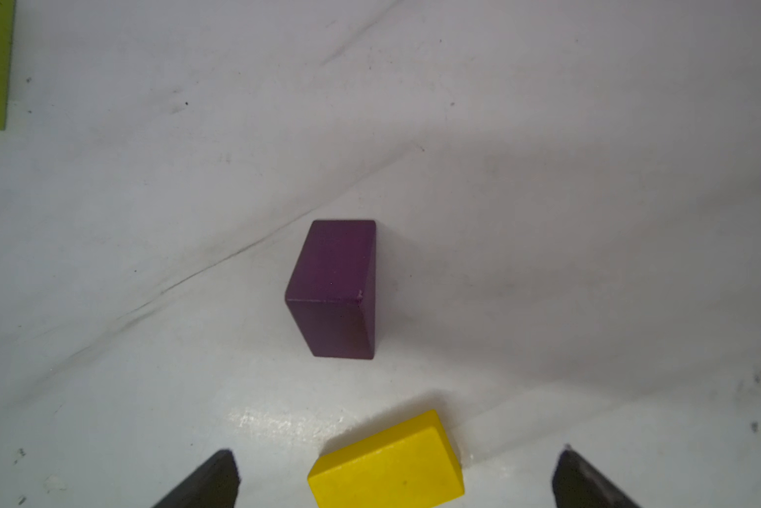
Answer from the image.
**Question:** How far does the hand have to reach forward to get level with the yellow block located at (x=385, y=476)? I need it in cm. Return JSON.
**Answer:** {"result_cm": 2.6}

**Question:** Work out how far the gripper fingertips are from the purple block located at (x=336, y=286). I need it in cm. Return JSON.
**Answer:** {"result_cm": 5.9}

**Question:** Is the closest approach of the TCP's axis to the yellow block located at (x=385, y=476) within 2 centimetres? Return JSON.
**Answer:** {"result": false}

